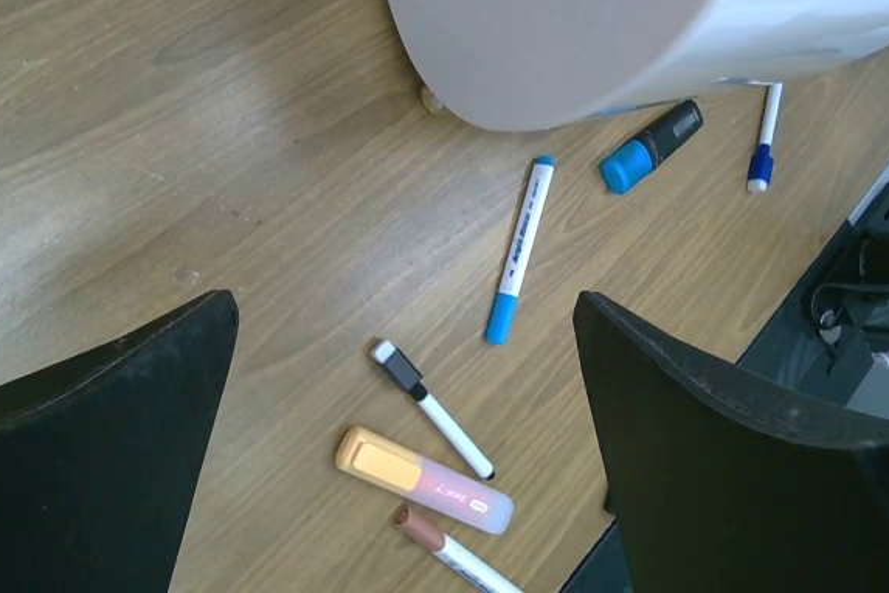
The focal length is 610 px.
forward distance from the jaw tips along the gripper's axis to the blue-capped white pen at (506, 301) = 121 millimeters
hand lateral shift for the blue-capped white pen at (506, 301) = right by 53 millimeters
